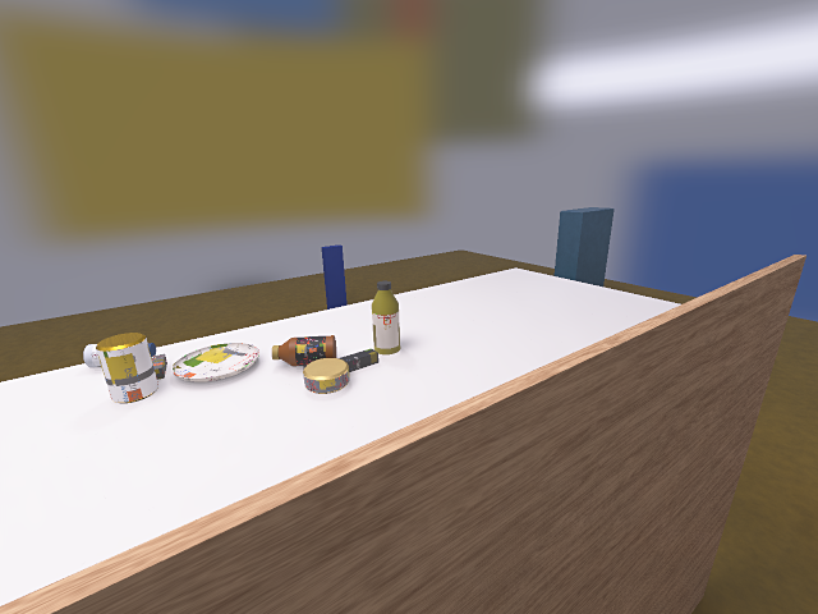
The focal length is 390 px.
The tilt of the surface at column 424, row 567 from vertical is 0°.
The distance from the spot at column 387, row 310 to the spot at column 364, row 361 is 11.8 cm.
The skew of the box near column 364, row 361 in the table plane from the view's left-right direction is 36°.
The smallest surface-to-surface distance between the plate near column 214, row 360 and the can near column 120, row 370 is 2.8 cm.
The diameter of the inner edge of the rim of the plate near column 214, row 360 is 16.3 cm.
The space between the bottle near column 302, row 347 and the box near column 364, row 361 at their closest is 0.8 cm.
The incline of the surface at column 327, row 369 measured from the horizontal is 1°.
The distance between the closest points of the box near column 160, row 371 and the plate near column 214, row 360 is 1.6 cm.
